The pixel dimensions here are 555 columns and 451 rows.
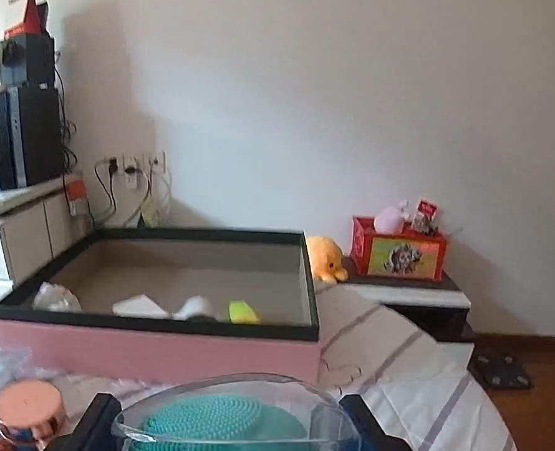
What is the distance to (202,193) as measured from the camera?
1467mm

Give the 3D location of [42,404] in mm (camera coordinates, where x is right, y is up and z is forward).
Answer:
(-134, -98, 172)

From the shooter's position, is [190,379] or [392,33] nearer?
[190,379]

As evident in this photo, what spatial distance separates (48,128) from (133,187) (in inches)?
16.49

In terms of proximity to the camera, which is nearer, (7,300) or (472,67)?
(7,300)

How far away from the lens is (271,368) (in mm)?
266

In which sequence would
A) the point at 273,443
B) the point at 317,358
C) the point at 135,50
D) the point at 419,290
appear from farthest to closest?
the point at 135,50
the point at 419,290
the point at 317,358
the point at 273,443

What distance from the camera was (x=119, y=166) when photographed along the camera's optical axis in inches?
56.34

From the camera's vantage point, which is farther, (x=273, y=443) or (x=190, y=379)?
(x=190, y=379)

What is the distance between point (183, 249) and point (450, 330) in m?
1.053

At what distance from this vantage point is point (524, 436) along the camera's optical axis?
3.436ft

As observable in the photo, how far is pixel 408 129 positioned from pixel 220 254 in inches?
45.92

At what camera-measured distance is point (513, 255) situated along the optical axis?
4.987 ft

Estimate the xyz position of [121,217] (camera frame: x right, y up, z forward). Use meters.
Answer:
(-0.622, 0.048, 1.469)

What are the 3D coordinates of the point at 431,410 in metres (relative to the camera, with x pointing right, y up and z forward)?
(0.122, -0.132, 0.251)

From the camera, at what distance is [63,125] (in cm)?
138.9

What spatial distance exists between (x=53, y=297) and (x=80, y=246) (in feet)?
0.487

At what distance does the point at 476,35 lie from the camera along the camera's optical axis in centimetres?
130.4

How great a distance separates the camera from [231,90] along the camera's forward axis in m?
1.377

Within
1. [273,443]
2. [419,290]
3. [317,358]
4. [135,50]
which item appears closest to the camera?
[273,443]

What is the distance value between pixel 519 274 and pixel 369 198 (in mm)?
834

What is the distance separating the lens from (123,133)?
1.410 meters

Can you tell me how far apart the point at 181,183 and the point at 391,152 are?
81.9 centimetres
